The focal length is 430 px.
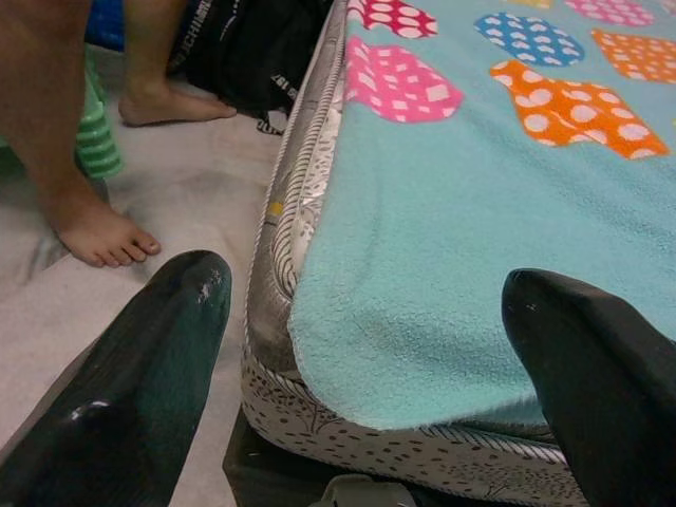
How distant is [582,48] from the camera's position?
1.694 feet

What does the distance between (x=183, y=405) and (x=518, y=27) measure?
0.608 meters

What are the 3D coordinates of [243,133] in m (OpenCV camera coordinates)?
(-0.228, -0.277, 1.008)

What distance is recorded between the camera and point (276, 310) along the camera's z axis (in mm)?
245

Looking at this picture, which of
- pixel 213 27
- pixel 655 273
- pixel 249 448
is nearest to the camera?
pixel 655 273

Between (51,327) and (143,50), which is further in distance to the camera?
(143,50)

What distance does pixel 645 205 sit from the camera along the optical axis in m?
0.307

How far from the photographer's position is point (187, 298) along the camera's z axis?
7.8 centimetres

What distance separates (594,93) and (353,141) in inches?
11.27

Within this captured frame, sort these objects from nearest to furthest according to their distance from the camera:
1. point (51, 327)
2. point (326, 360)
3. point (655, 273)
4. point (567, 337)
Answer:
point (567, 337)
point (326, 360)
point (655, 273)
point (51, 327)

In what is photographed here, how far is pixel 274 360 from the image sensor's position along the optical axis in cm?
25.6

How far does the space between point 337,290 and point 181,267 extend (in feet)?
0.466

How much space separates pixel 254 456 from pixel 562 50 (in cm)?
55.2

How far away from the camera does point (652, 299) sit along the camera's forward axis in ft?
0.802

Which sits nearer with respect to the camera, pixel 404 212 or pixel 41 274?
pixel 404 212

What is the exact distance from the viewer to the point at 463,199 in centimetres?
28.7

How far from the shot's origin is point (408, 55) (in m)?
0.427

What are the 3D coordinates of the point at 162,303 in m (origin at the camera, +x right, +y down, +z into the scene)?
(-0.031, 0.009, 0.074)

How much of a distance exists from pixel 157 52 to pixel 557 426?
0.989 m

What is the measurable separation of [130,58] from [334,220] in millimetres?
838

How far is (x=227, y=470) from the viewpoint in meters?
0.387

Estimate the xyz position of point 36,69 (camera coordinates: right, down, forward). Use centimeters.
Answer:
(-35.9, -21.5, 50.7)

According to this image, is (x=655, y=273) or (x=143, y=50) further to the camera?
(x=143, y=50)
